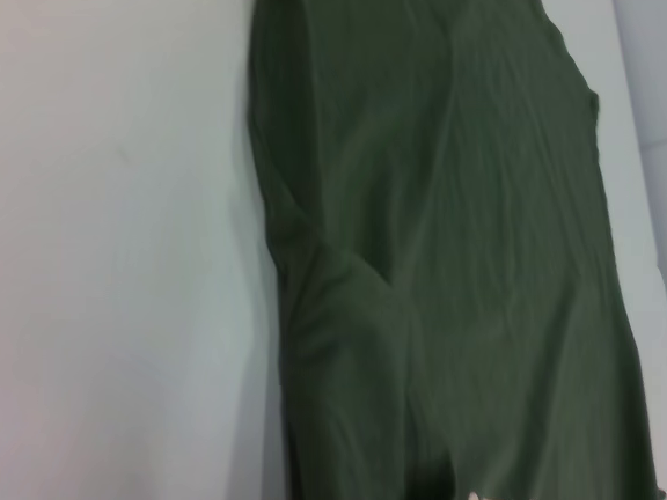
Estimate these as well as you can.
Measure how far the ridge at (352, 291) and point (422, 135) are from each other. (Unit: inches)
5.8in.
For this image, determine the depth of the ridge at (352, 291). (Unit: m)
0.249m.
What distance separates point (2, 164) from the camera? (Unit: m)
0.166m.
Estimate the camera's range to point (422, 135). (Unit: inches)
14.6in.
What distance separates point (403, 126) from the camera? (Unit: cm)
35.3cm.
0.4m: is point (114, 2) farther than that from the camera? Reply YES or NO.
NO.
